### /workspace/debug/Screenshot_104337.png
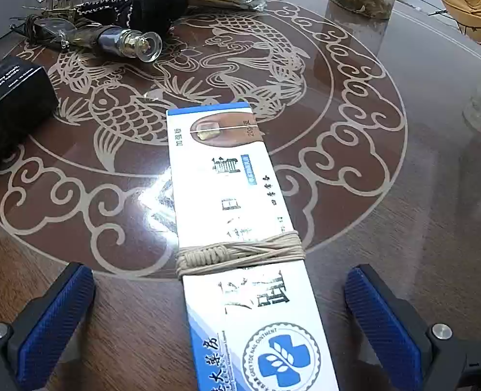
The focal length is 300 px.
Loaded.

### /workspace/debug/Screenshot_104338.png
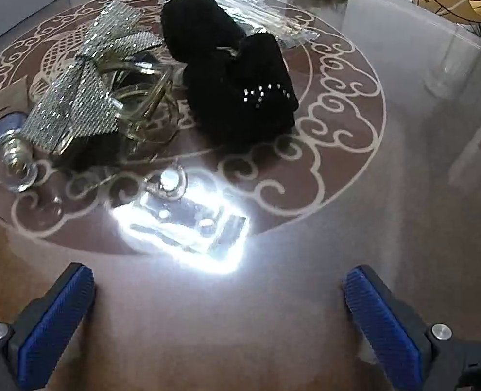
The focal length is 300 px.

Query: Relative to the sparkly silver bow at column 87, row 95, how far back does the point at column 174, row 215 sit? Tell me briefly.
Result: It's 27 mm deeper.
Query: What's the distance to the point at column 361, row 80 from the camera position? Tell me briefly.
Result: It's roughly 215 mm from the lens.
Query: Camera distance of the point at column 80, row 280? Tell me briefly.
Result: Close to 101 mm.
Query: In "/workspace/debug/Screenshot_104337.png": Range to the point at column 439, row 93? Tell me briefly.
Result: Around 220 mm.
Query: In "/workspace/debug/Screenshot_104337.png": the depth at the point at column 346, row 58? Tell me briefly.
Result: The depth is 233 mm.
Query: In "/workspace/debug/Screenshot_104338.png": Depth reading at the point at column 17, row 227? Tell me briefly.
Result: It's 129 mm away.
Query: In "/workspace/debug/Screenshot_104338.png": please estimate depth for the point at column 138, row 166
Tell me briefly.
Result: Roughly 156 mm.
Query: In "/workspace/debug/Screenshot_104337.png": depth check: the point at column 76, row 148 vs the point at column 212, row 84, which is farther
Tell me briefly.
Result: The point at column 212, row 84, I'd say.
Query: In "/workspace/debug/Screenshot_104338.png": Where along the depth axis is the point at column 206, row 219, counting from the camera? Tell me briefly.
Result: That's 141 mm.
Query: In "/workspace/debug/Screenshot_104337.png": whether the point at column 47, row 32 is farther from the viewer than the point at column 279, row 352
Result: yes
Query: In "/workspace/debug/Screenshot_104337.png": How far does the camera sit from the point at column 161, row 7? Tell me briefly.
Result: 195 mm.
